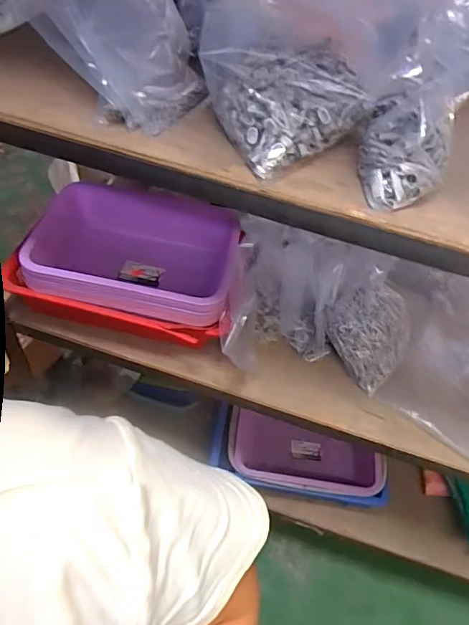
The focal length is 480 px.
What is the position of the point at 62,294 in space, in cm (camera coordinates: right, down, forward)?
(-25.3, -2.6, 69.8)

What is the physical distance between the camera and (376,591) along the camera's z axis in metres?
1.14

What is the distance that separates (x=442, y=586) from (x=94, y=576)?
1.21 meters

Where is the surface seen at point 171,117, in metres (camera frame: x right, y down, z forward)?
(-0.071, -0.218, 0.529)

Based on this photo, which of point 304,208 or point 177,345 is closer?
point 304,208

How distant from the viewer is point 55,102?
0.52m

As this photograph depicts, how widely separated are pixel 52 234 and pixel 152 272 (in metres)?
0.20

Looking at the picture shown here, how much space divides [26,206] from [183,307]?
1.54m

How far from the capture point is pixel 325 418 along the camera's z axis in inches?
28.61

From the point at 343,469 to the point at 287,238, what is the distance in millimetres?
518

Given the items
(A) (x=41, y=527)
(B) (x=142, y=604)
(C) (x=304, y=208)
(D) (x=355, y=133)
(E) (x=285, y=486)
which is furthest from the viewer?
(E) (x=285, y=486)

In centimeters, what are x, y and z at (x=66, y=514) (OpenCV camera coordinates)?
(-6.5, 7.8, 18.4)

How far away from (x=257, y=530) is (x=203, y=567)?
0.05 meters

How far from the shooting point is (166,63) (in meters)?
0.53

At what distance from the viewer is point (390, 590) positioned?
1.14m

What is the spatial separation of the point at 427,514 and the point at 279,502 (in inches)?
12.66

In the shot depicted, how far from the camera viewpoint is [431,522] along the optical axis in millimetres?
1019

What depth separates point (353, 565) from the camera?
1.16m

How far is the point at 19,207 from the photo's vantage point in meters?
1.94

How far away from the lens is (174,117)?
53.0 centimetres

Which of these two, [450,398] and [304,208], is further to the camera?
[450,398]

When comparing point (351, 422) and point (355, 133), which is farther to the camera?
point (351, 422)

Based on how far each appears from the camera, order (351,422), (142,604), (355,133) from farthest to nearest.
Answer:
(351,422) > (355,133) > (142,604)
